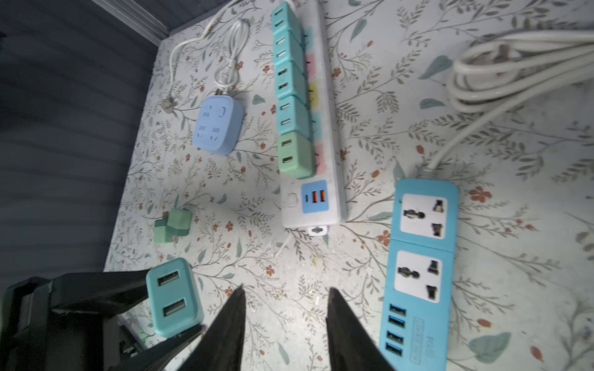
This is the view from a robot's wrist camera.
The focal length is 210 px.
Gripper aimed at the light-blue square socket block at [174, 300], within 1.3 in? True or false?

False.

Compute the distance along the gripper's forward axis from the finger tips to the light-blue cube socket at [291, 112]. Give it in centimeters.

17.5 cm from the fingertips.

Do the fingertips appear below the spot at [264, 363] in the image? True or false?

False.

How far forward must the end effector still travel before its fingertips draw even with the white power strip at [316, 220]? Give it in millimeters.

I'd say 134 mm.

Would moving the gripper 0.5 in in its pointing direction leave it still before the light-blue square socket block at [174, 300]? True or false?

True.

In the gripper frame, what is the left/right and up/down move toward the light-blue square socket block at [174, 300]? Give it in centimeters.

Shift 6.9 cm left and 3.5 cm down.

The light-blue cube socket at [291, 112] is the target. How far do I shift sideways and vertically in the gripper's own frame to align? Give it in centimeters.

Shift 0.9 cm right and 4.7 cm up.

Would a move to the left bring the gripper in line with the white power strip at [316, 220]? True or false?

False.

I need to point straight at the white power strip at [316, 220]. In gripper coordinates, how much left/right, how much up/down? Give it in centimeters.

Move the gripper 3.8 cm right and 6.0 cm down.

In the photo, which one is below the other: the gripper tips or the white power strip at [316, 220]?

In the photo, the gripper tips are below the white power strip at [316, 220].

